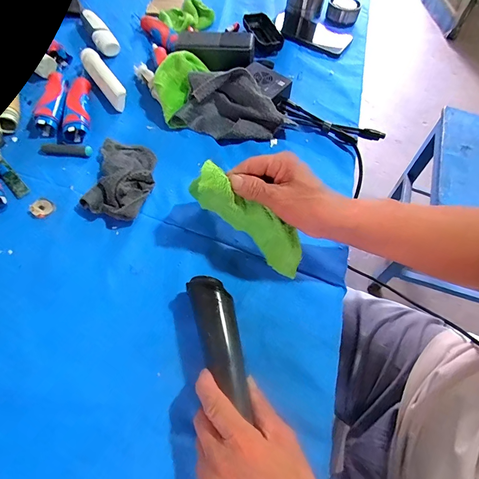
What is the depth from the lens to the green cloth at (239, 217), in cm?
34.9
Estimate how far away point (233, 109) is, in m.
0.44
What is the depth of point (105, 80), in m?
0.49
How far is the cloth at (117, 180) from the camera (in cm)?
41.4
